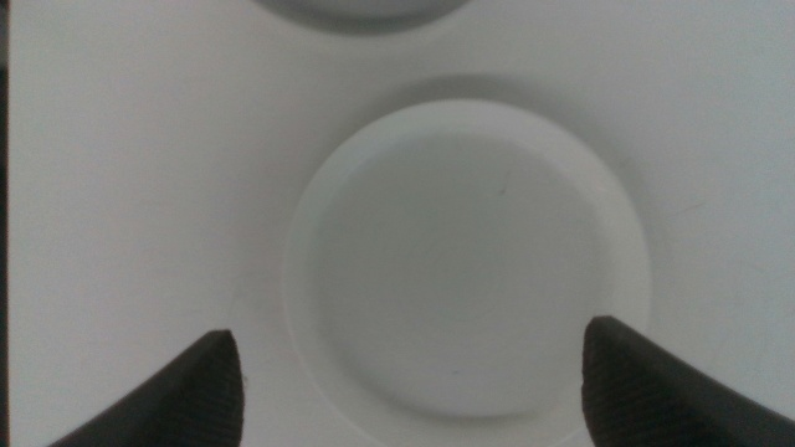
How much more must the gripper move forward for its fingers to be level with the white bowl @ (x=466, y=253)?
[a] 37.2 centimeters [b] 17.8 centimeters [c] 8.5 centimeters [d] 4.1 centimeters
b
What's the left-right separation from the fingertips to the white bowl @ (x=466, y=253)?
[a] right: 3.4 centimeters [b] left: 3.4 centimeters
a
